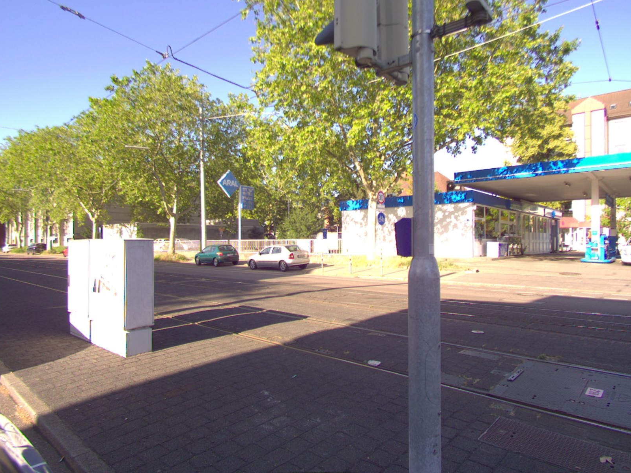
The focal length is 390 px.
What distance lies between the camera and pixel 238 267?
2577 cm

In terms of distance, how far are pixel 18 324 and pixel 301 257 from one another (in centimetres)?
1521

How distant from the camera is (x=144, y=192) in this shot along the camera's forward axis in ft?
105

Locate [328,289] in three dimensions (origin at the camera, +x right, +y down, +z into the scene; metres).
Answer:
(0.37, 1.47, 11.24)

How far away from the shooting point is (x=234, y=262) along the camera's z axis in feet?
87.5

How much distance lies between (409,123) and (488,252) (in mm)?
24002

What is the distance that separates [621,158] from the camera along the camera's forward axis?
17894mm

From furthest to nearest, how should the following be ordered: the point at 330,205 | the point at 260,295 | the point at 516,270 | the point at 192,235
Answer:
1. the point at 330,205
2. the point at 192,235
3. the point at 516,270
4. the point at 260,295

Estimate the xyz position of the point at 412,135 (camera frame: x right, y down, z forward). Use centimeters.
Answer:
(46, -47, 187)

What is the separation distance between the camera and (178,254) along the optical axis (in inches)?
1455

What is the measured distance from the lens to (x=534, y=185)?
79.3 ft

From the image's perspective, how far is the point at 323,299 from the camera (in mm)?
9215

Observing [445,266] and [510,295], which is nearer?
[510,295]

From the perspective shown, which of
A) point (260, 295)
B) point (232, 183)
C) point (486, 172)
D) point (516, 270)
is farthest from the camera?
point (232, 183)

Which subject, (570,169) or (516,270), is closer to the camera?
(516,270)

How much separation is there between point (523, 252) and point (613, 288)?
50.1 feet

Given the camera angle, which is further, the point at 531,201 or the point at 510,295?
the point at 531,201

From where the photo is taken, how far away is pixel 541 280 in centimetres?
1447

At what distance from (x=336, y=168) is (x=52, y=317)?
18824mm

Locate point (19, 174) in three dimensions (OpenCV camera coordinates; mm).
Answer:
(-36930, -7502, 49425)

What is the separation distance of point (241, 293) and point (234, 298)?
105 cm

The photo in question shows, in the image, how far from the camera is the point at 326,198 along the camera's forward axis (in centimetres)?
5785

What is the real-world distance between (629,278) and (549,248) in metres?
25.6
